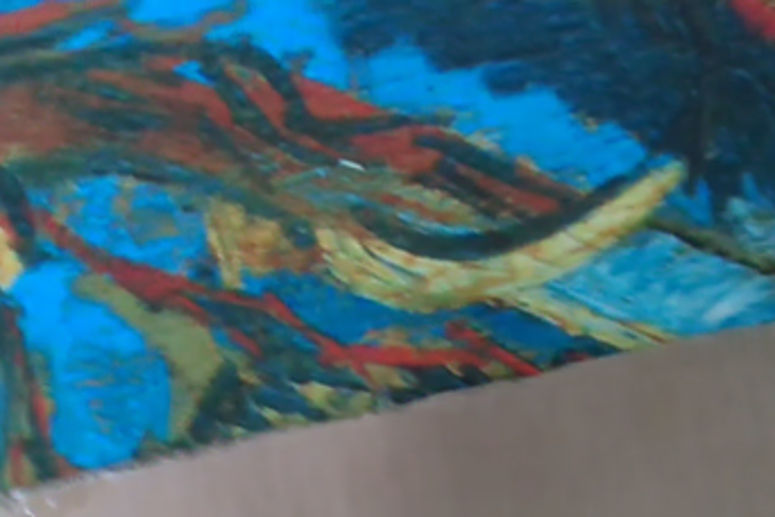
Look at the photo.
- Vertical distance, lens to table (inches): 12
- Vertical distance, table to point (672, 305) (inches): 0
